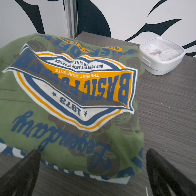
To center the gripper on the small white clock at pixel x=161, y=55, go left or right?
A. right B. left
A
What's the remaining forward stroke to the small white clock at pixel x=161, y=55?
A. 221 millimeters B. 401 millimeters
A
